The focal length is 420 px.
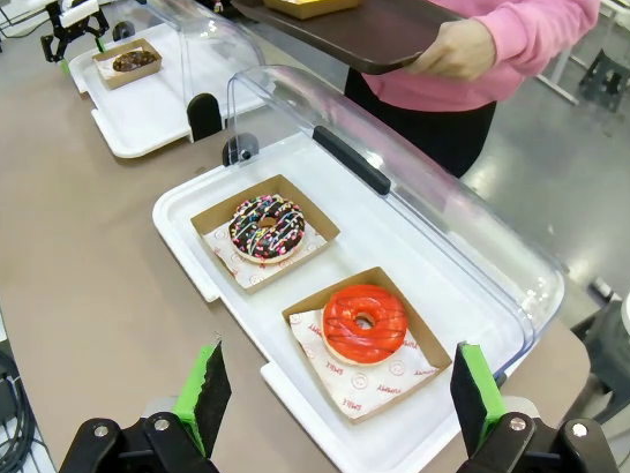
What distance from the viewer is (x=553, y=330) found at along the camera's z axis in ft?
1.55

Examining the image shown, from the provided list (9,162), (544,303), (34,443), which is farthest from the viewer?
(9,162)

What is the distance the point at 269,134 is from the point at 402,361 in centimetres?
35.4

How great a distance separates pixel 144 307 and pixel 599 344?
1.18 meters

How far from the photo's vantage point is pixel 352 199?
1.894 feet

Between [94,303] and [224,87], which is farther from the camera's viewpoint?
[224,87]

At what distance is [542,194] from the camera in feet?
6.49

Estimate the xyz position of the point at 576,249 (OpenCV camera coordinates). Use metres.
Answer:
(1.269, 0.064, 1.759)

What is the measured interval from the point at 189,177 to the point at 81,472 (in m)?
0.56

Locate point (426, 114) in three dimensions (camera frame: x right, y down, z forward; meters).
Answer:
(0.203, -0.224, 0.728)

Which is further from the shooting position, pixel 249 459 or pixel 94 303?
pixel 94 303

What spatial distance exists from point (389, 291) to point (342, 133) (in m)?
0.19

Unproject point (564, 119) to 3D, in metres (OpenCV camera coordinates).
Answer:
(1.732, -0.821, 2.470)

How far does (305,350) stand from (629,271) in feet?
6.69

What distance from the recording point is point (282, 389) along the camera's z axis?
1.299ft

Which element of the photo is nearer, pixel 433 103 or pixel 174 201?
pixel 174 201

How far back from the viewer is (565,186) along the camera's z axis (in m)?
2.04

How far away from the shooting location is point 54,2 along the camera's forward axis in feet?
1.93

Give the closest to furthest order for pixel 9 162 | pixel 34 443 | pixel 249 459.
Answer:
pixel 249 459
pixel 34 443
pixel 9 162

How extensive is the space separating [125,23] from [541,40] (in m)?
0.86

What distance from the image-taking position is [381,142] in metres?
0.38

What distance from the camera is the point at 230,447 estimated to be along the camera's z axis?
37.6 centimetres

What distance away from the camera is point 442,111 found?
0.70 metres
